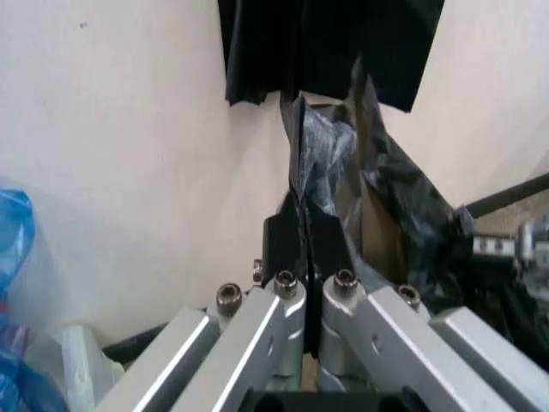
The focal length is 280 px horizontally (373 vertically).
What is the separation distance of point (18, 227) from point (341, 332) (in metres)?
0.45

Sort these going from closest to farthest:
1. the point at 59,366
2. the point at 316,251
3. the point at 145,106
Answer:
the point at 316,251 → the point at 145,106 → the point at 59,366

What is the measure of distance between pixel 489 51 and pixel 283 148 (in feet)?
1.44

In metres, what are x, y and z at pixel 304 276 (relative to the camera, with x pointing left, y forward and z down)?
(-0.011, 0.098, 0.019)

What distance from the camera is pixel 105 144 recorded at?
0.37m

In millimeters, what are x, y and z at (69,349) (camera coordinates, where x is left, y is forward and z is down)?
(340, 460, 179)

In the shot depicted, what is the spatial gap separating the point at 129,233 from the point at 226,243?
17.1cm

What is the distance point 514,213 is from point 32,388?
3.983 feet

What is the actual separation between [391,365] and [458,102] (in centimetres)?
65.3

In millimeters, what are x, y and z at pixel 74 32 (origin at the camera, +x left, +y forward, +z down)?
(218, 304, -143)

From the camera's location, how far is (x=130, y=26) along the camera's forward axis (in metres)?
0.32

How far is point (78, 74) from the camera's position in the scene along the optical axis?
0.32 metres

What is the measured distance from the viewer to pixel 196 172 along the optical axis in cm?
44.2

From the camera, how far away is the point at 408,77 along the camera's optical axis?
0.37 metres

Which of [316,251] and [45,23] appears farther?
[45,23]

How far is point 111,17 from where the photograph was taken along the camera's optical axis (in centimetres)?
30.9

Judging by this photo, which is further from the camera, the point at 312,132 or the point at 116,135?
the point at 116,135

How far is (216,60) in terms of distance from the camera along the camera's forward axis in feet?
1.22

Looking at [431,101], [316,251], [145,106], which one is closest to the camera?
[316,251]

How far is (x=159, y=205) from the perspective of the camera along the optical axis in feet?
1.47

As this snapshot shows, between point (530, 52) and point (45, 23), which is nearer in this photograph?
point (45, 23)

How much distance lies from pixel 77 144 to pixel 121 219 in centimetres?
10.7

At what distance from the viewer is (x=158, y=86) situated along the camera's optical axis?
1.183ft
